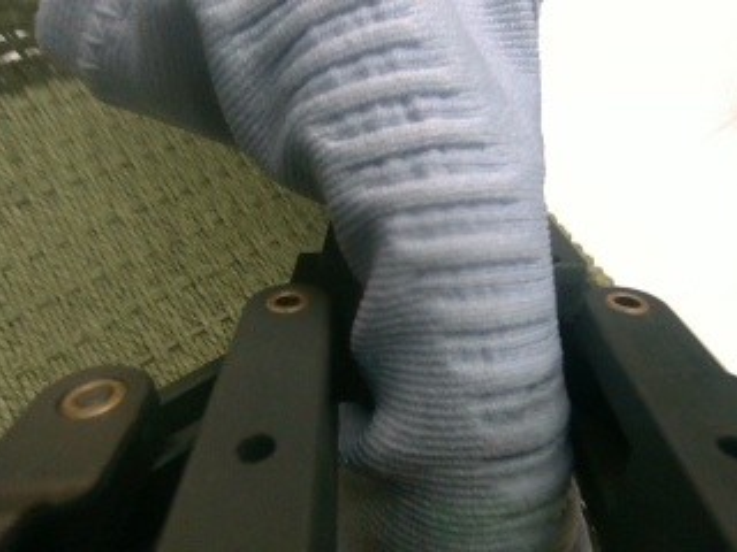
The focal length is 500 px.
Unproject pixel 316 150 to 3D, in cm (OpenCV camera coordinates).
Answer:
(-0.7, -1.7, 7.0)

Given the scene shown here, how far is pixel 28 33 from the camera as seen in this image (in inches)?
10.69

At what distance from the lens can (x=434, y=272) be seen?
6.5 cm

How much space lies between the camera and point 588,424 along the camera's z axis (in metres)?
0.07

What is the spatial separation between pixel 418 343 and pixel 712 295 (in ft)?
1.07

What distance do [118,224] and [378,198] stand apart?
226mm

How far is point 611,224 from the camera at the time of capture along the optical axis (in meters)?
0.32

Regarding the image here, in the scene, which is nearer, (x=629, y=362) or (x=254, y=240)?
(x=629, y=362)

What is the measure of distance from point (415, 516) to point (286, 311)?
0.04 m

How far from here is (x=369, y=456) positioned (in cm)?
7.3

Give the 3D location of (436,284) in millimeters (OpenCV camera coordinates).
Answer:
(9, 1, 65)

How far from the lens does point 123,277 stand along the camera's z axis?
24.3 centimetres

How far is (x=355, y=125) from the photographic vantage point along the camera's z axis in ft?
0.22

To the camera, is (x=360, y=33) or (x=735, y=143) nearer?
(x=360, y=33)

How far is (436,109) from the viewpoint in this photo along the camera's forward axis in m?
0.07

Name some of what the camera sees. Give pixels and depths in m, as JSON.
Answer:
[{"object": "ribbed blue cloth", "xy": [450, 286], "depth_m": 0.065}]

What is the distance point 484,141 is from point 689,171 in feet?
1.22

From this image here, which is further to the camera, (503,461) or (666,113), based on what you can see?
(666,113)
